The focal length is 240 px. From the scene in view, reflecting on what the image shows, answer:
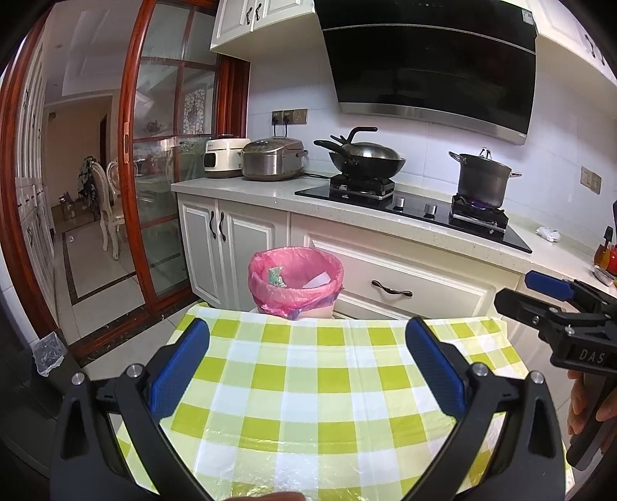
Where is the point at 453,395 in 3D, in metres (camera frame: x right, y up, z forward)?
(0.054, -0.052, 0.064)

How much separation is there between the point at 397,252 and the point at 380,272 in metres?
0.08

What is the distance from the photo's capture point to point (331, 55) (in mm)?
778

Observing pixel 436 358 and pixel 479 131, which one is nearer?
pixel 436 358

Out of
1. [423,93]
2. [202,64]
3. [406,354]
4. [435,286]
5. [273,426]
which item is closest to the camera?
[273,426]

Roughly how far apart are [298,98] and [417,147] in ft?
2.41

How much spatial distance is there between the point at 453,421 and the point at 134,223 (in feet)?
4.93

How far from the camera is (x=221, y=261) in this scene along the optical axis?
1093mm

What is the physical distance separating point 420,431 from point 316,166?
129.2 cm

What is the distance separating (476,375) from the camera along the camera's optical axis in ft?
0.20

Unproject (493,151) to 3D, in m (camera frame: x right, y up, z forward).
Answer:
(0.860, 0.475, 0.778)

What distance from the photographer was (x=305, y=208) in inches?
27.85

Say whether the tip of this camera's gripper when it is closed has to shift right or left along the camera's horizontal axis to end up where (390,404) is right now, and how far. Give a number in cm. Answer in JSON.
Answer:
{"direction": "right", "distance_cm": 13.9}

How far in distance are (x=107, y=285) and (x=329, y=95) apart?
2.21 meters

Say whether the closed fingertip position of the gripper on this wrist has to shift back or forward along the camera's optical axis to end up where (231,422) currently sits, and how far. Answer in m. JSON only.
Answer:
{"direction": "forward", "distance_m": 0.153}

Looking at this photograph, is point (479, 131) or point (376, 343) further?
point (479, 131)

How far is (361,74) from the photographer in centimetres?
80.5

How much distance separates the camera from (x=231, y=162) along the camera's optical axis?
1169mm

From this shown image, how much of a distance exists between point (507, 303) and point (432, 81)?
0.99 meters

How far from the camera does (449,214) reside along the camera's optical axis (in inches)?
27.40

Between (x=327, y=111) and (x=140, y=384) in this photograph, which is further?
(x=327, y=111)

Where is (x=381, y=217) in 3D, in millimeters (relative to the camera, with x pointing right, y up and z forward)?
(195, 97, 601)

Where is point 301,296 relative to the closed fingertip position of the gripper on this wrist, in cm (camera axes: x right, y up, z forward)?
(-1.3, -5.9, 38.5)

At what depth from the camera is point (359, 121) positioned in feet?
3.52

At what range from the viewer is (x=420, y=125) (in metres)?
0.93

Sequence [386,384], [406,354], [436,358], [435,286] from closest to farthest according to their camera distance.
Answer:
[436,358], [386,384], [406,354], [435,286]

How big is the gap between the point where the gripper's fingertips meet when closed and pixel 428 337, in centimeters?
6.7
